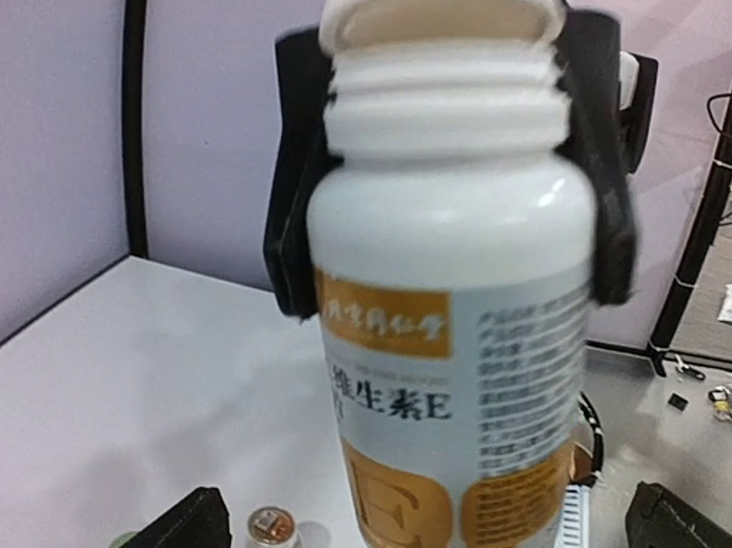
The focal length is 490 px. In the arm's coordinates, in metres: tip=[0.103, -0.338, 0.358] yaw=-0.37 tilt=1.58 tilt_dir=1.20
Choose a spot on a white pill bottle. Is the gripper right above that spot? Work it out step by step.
White pill bottle: pixel (453, 223)
Where the gripper would land: (426, 521)
Error right in the image ≈ -0.005 m, ignoring height (the point only appears right of the landing spot because of the viewpoint)
Error up in the image ≈ -0.002 m
Image right, in the arm's axes = (cos(yaw), sin(yaw)) = (cos(-0.37), sin(-0.37)) = (0.932, -0.362)
Image up, in the arm's axes = (-sin(yaw), cos(yaw)) = (0.362, 0.932)
Move = error right * image right + error up * image up = -0.005 * (0.932, -0.362) + (-0.002) * (0.362, 0.932) = (-0.005, 0.000) m
Goal = tip + move = (0.103, -0.338) + (-0.005, 0.000) = (0.098, -0.338) m
Distance to move = sqrt((-0.005)^2 + 0.000^2) = 0.005 m
Lined up (within 0.02 m)? 0.005 < 0.02, so yes
